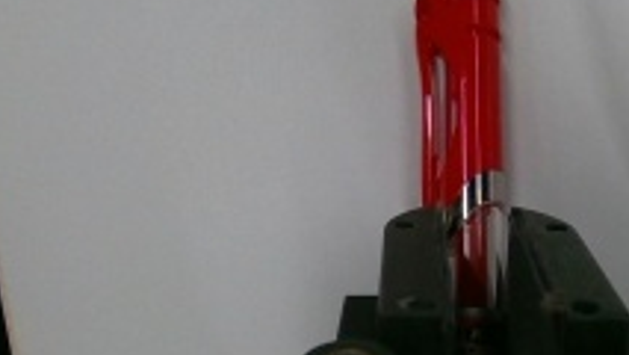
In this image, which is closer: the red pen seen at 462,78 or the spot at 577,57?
The red pen seen at 462,78, it seems.

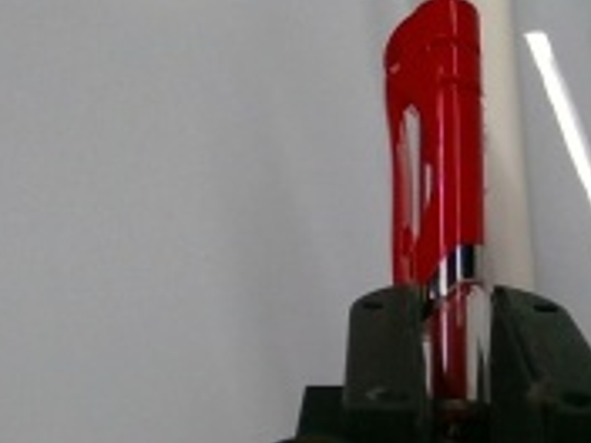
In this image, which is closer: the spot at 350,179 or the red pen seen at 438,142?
The red pen seen at 438,142, it seems.

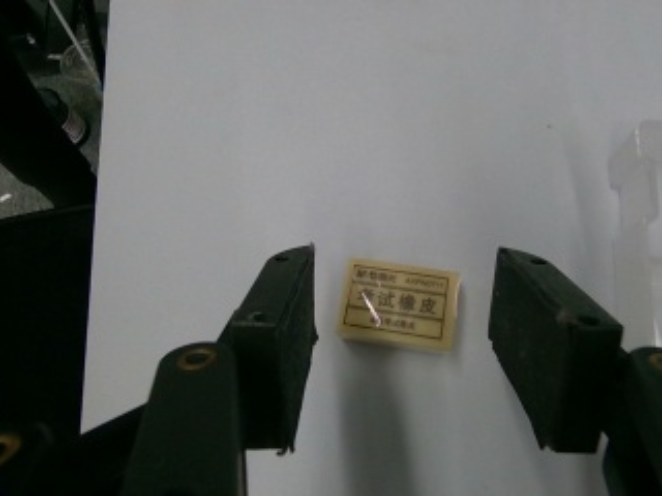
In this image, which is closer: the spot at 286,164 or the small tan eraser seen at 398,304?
The small tan eraser seen at 398,304, it seems.

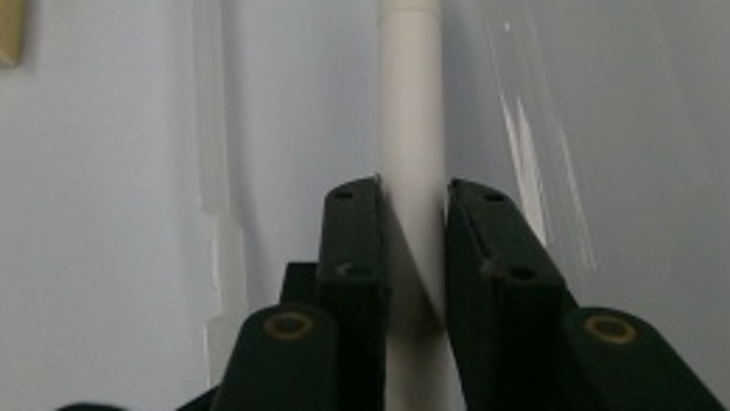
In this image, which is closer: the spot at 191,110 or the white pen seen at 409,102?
The white pen seen at 409,102, it seems.

